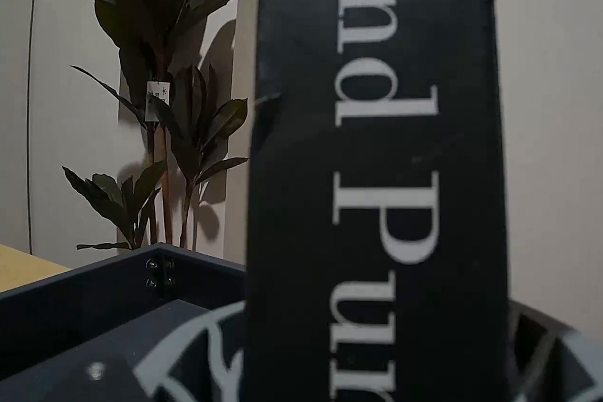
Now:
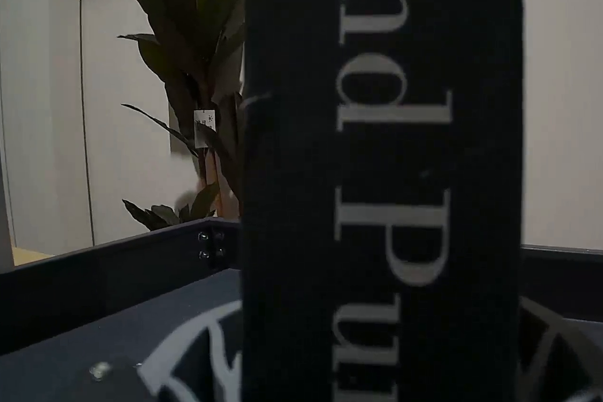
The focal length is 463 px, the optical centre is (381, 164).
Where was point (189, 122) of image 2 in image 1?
[142, 92]
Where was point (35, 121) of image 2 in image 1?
out of view
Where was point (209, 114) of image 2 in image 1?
[164, 86]
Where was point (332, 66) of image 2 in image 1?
moved
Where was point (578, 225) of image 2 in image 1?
[529, 243]
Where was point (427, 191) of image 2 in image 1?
moved
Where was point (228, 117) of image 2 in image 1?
[183, 90]
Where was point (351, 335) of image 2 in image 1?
moved
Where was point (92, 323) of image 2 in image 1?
[30, 369]
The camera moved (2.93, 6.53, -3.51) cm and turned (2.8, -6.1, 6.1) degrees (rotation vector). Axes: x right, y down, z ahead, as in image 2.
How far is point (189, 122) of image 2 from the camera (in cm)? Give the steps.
Same point in image 1: (142, 92)
Lens distortion: too large to triangulate
Depth by eye ≈ 151.4 cm
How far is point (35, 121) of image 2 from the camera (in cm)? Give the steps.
Same point in image 1: out of view, so can't triangulate
Depth by eye ≈ 211.1 cm
